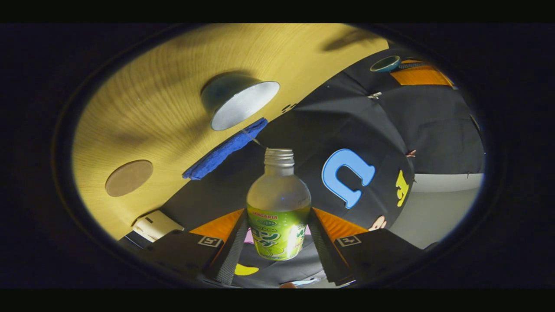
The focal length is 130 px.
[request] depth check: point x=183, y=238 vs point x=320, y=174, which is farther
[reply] point x=320, y=174
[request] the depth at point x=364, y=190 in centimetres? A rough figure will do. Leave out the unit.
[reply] 49
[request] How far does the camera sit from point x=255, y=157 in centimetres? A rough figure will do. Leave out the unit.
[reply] 48
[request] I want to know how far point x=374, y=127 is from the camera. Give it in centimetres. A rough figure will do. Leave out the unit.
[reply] 52
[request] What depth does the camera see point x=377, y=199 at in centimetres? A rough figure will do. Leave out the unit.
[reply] 49
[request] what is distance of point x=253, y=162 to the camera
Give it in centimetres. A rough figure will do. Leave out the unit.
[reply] 48
